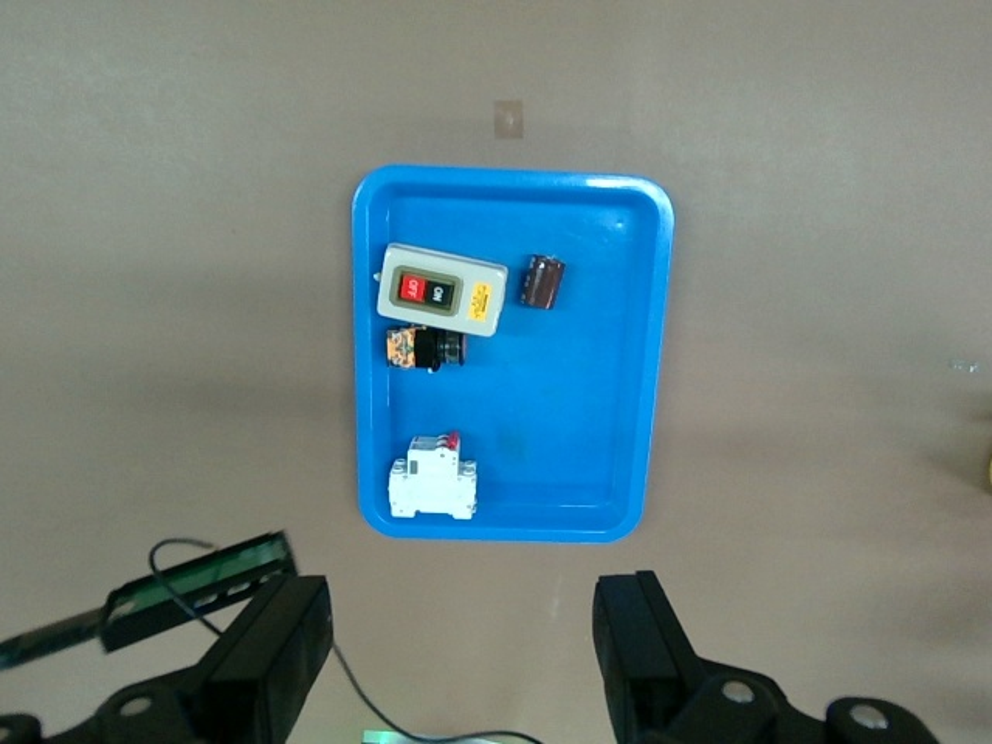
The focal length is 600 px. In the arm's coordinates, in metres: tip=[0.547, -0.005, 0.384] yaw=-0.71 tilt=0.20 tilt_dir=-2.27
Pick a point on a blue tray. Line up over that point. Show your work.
Blue tray: at (549, 402)
Spot straight below the gripper: (486, 337)
Error right in the picture ≈ 0.056 m
Error up in the picture ≈ -0.073 m
Picture right, in the arm's axes = (cos(yaw), sin(yaw)) = (cos(-0.71), sin(-0.71)) = (0.758, -0.652)
Picture up, in the arm's axes = (-sin(yaw), cos(yaw)) = (0.652, 0.758)
Move = error right · picture right + error up · picture up = 0.056 · (0.758, -0.652) + (-0.073) · (0.652, 0.758) = (-0.005, -0.092) m
Goal = tip + move = (0.547, -0.005) + (-0.005, -0.092) = (0.542, -0.097) m
Distance to move = √((-0.005)² + (-0.092)²) = 0.092 m
Lined up to begin with (within 0.02 m)? 0.092 ≥ 0.02, so no
